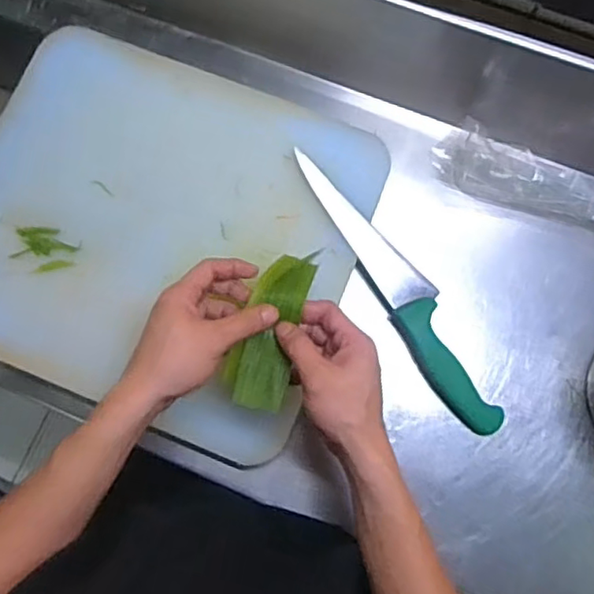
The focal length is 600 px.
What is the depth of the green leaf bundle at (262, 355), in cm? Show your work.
Edge pixels: (285, 255), (248, 409)
Physical size ≈ 13.0 cm
Size in pixels = √((285 - 248)² + (409 - 255)²) = 158 px
Depth = focal length · physical size / size in pixels = 600 · 13.0 / 158 = 49.4 cm
